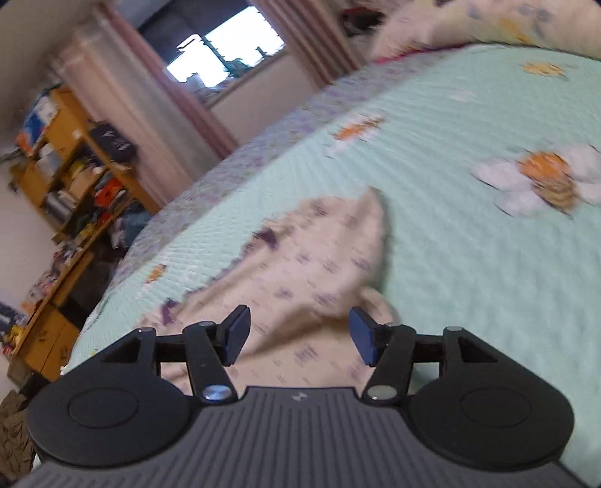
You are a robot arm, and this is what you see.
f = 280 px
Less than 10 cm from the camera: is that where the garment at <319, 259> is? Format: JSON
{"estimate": false}
